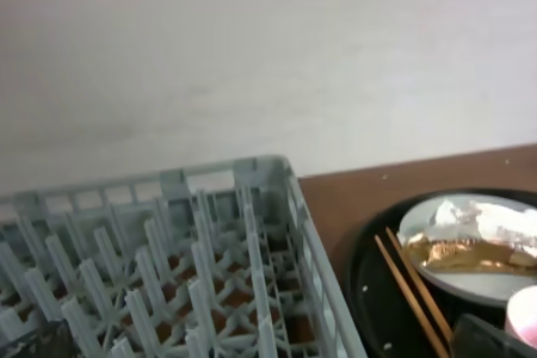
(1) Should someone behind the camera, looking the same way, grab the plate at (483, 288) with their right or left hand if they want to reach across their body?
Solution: Left
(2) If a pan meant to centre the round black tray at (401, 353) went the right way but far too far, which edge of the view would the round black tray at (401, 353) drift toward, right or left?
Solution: Left
